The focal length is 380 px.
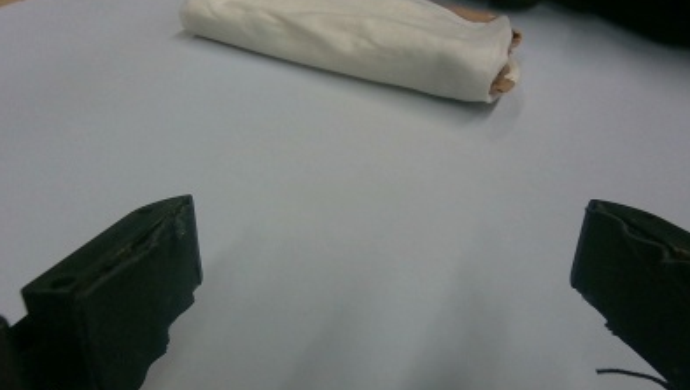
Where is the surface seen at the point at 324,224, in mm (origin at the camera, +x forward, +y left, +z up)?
(163, 9, -13)

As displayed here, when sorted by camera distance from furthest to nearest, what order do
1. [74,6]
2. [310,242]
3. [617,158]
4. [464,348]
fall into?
1. [74,6]
2. [617,158]
3. [310,242]
4. [464,348]

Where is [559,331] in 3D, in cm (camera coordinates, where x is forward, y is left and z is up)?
(13.4, -7.7, -4.9)

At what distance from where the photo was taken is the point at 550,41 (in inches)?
11.26

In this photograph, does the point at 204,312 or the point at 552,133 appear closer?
the point at 204,312

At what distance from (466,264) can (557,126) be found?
116mm

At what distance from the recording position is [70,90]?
228 mm

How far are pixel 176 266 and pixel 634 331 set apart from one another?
0.093m

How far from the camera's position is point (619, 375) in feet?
0.406

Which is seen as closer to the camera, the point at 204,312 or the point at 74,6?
the point at 204,312

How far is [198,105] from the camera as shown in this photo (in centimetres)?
22.0

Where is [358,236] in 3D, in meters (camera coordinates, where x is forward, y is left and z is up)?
(0.159, -0.006, -0.018)

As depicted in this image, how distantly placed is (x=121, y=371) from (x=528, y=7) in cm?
38.5

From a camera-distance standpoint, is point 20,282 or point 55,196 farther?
point 55,196

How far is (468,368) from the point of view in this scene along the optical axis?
4.91 inches

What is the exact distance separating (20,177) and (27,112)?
0.184 feet

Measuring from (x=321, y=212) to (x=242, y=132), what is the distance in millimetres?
71

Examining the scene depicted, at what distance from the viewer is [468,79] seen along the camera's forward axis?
20.9cm

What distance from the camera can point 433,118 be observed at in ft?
0.708

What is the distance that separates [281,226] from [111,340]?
10.2 cm

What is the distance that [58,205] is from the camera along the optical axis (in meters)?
0.169

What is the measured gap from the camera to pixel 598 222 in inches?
3.12

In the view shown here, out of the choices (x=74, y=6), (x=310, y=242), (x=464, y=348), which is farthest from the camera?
(x=74, y=6)
